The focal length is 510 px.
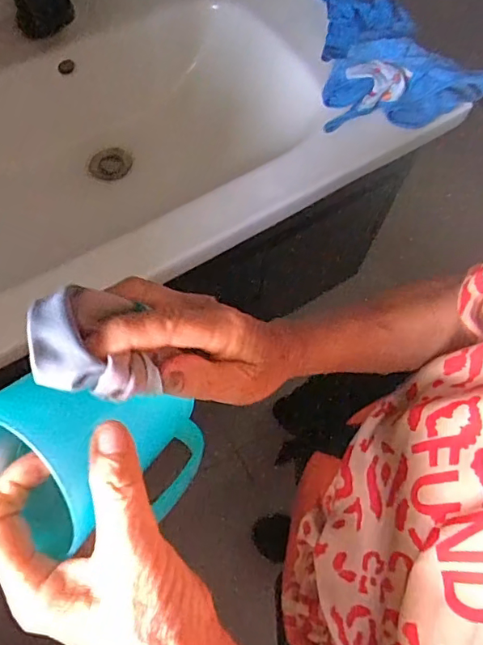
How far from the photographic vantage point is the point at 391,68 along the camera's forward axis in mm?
565

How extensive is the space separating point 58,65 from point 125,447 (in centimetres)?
60.3

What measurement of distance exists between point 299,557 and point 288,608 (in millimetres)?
40

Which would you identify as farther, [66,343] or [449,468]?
[449,468]

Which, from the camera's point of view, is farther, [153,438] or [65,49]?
[65,49]

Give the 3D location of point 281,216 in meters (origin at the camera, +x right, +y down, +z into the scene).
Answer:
(0.045, -0.120, 0.569)

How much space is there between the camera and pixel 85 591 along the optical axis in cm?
22.4

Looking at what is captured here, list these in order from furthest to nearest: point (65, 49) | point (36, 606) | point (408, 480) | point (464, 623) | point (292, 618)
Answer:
point (65, 49) → point (292, 618) → point (408, 480) → point (464, 623) → point (36, 606)

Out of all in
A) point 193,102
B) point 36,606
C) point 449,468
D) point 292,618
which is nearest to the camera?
point 36,606

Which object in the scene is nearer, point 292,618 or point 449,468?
point 449,468

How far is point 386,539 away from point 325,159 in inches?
16.08

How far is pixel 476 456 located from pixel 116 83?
650 millimetres

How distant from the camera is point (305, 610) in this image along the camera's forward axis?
16.22 inches

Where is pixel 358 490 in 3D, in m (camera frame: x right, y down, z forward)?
(0.087, 0.124, 0.402)

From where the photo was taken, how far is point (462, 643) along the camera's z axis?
0.263 metres

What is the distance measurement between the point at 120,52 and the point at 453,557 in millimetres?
676

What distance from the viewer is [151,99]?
0.720 m

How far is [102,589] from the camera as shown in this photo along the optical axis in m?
0.221

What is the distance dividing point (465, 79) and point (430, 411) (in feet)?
1.540

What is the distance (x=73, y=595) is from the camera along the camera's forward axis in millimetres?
224

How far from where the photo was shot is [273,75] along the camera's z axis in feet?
2.202

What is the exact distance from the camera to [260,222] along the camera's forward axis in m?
0.561

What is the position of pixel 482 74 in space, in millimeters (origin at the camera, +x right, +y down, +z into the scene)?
(298, -307, 613)
